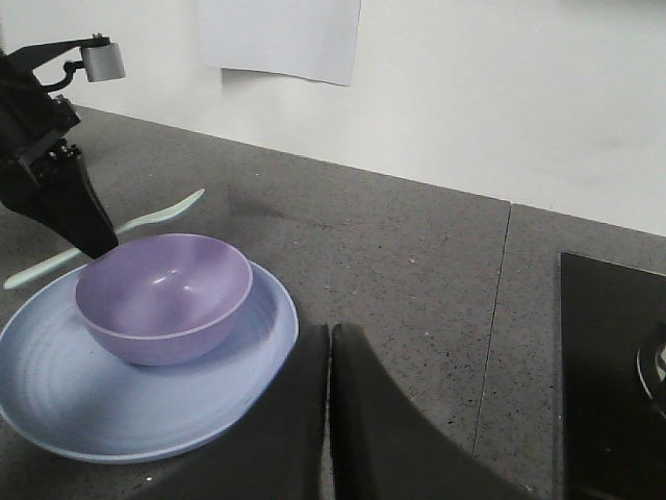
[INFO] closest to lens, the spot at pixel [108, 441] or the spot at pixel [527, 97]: the spot at pixel [108, 441]
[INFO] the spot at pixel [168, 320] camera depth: 17.1 inches
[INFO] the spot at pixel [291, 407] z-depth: 3.2 inches
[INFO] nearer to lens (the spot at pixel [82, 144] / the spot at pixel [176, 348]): the spot at pixel [176, 348]
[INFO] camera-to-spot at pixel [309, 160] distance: 29.0 inches
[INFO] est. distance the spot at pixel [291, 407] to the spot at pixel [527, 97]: 23.7 inches
